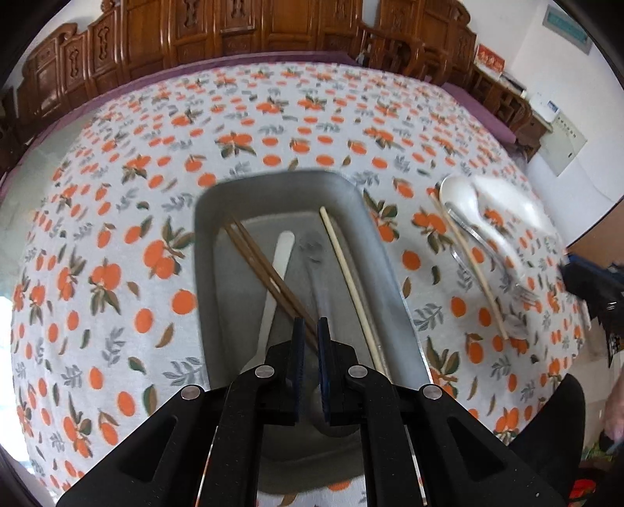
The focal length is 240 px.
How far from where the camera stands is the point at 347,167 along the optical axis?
26.5 cm

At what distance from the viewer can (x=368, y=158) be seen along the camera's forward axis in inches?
11.00

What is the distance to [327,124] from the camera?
306 mm

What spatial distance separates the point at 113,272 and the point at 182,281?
3.33 inches

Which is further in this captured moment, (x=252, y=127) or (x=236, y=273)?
(x=252, y=127)

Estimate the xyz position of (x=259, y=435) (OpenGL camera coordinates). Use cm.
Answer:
(-1.5, -4.9, -5.5)

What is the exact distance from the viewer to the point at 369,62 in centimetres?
74.7

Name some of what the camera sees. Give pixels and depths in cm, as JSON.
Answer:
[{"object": "grey oblong metal tray", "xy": [272, 179], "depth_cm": 17.8}, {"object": "white plastic spoon", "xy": [279, 257], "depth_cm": 19.3}, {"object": "orange-printed tablecloth", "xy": [116, 234], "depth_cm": 19.2}, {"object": "pale chopstick", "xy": [347, 273], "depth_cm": 19.9}]

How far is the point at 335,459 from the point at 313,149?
1.046 feet

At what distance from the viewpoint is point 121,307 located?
163 mm

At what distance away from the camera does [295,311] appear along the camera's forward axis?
0.178m

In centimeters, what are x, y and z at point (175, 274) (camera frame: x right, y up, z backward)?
(-11.8, -0.8, -18.4)

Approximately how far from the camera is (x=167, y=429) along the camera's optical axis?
1.96 inches

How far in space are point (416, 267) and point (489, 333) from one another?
0.372 ft

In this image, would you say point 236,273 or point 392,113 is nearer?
point 236,273

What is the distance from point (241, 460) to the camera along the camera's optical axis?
41 mm

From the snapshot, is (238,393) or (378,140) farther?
(378,140)

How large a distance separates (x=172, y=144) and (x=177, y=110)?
0.387 ft
